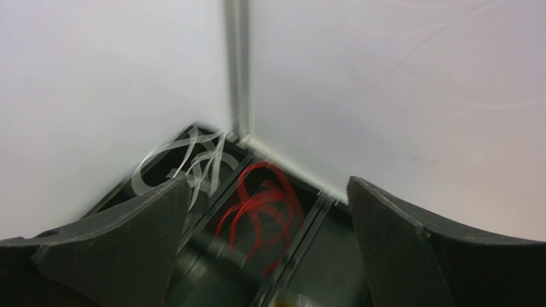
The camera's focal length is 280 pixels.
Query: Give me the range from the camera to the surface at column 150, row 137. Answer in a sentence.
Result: I'd estimate 15.6 inches.
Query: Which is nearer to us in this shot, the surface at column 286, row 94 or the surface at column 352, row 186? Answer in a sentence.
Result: Pretty sure it's the surface at column 352, row 186.
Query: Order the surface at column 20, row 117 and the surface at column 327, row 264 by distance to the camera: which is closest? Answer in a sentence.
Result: The surface at column 20, row 117 is in front.
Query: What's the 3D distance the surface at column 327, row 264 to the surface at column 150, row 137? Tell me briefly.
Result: About 12.4 inches.
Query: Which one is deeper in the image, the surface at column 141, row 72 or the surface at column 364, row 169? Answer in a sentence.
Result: The more distant is the surface at column 364, row 169.
